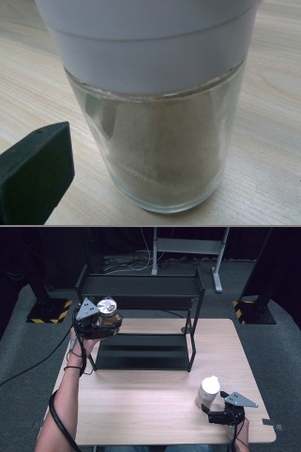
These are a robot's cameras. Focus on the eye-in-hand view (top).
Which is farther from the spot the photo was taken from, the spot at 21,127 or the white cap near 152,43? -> the spot at 21,127
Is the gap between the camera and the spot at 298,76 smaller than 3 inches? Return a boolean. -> false
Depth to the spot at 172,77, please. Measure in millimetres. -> 63 millimetres
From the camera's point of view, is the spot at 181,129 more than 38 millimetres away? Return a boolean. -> true
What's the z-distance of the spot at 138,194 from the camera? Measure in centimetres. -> 11 centimetres
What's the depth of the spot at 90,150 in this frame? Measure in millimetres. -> 150 millimetres
